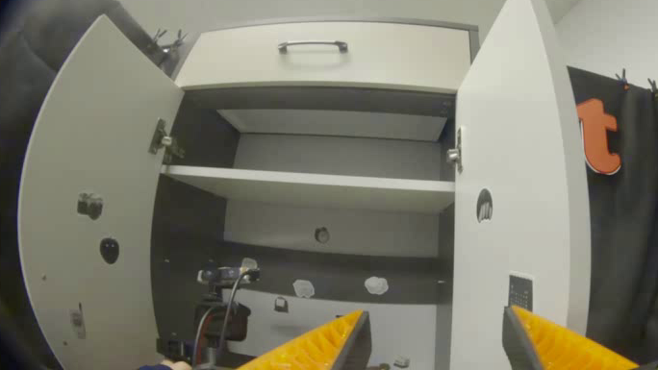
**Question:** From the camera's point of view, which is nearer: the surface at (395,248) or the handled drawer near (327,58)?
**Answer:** The handled drawer near (327,58)

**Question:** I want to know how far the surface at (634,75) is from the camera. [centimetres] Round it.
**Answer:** Approximately 79 centimetres

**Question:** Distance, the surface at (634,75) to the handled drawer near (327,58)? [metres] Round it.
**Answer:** Approximately 1.42 metres

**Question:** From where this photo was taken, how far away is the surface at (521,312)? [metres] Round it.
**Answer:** Approximately 0.11 metres

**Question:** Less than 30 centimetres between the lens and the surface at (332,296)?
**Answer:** No

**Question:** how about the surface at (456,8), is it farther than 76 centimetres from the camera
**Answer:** Yes

